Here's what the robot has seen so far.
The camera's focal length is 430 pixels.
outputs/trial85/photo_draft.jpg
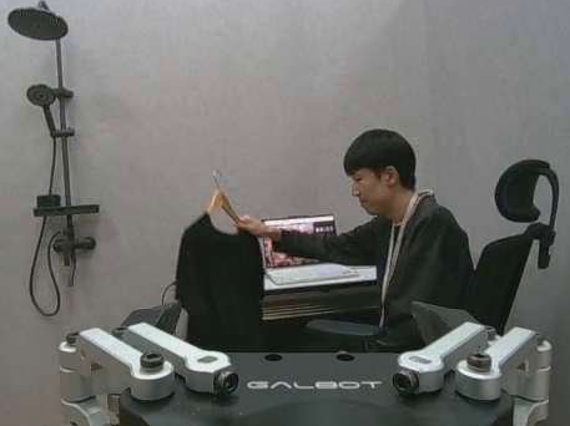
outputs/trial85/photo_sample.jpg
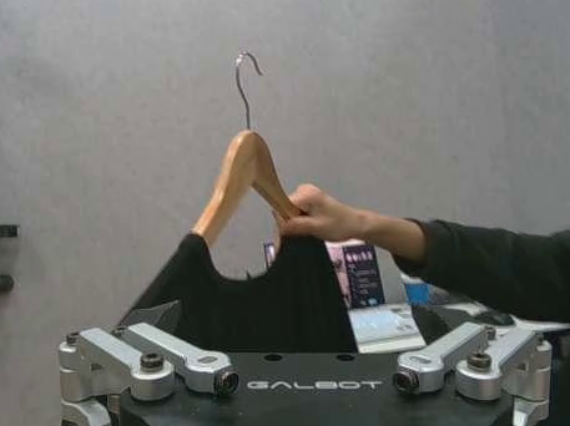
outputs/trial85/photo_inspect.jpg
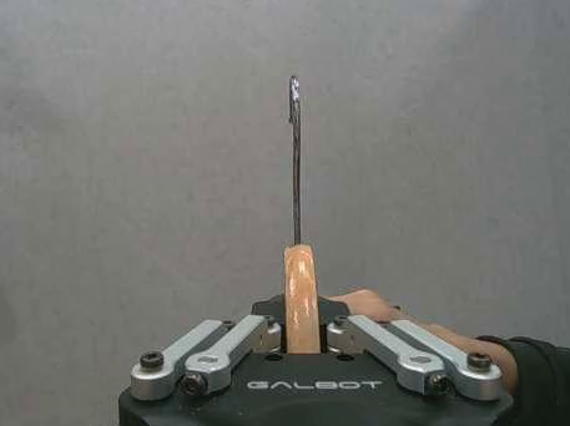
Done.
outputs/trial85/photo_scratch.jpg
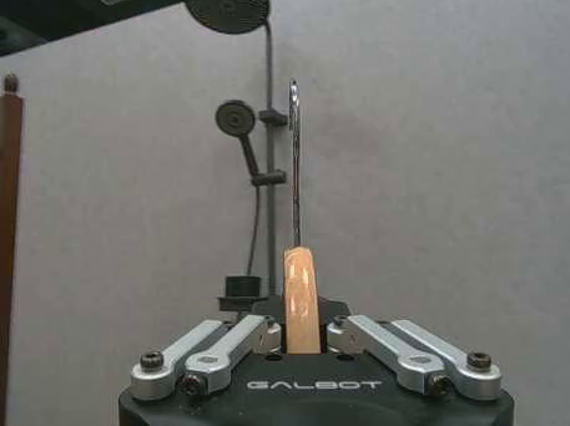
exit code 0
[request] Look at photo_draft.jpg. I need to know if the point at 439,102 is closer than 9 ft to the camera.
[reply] yes
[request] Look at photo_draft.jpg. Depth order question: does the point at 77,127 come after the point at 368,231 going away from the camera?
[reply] yes
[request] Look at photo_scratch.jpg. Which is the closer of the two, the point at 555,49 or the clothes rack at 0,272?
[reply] Should be the clothes rack at 0,272.
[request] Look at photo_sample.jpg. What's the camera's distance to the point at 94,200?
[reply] 4.2 ft or so.
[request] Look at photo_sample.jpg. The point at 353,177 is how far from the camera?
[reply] I'd estimate 4.6 ft.
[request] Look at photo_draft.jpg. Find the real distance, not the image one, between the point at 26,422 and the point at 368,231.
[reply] It comes to 5.6 ft.
